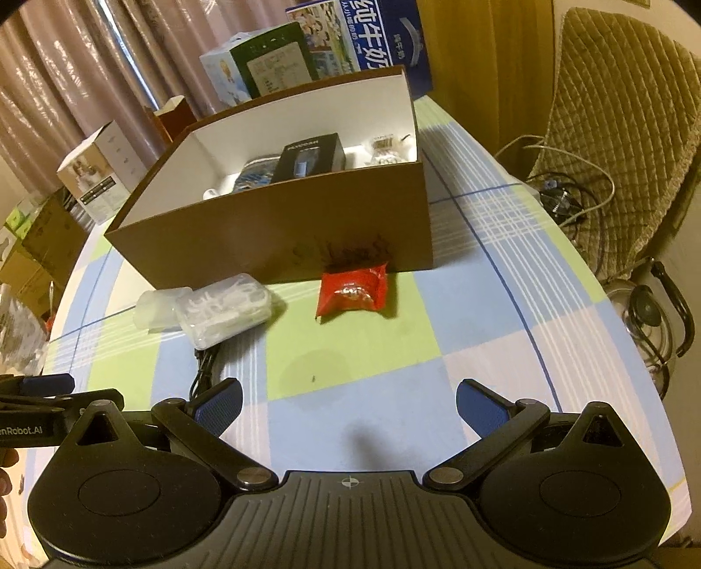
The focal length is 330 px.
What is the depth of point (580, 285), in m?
0.242
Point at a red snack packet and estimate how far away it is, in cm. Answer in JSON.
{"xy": [361, 289], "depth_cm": 27.0}
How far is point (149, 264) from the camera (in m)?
0.325
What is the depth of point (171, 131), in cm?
49.5
